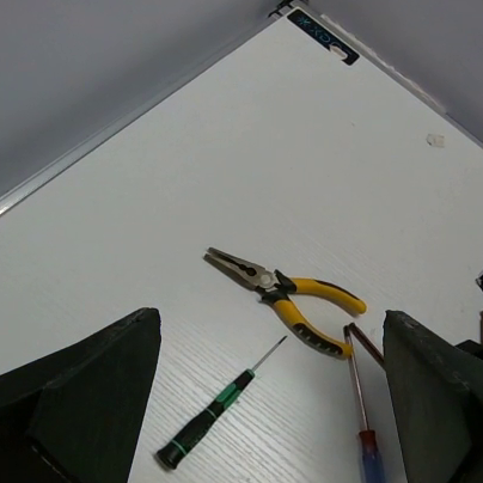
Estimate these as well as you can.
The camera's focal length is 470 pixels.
Prompt: Trimming the picture from its left side, which would disappear sooner: the green-and-black screwdriver near x=212, y=409 or the blue-handled screwdriver near x=367, y=460?
A. the blue-handled screwdriver
B. the green-and-black screwdriver
Response: B

Prompt: Which side edge, right or left, could the blue-handled screwdriver near x=367, y=460 reach with the shorter sideways trip?
A. right
B. left
Response: A

